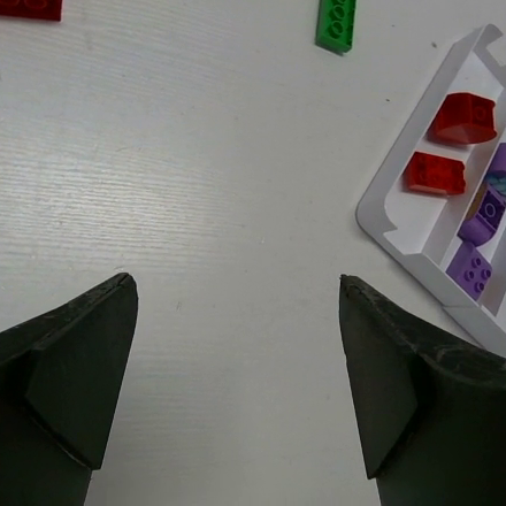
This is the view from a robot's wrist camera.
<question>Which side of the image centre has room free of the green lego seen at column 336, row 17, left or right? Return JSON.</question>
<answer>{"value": "left"}</answer>
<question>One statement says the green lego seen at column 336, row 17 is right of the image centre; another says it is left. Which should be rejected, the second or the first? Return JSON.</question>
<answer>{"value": "the second"}</answer>
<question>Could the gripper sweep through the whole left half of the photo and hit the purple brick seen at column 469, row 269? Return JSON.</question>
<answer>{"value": "no"}</answer>
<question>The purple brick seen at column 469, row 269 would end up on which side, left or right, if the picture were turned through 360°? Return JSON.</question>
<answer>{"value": "right"}</answer>
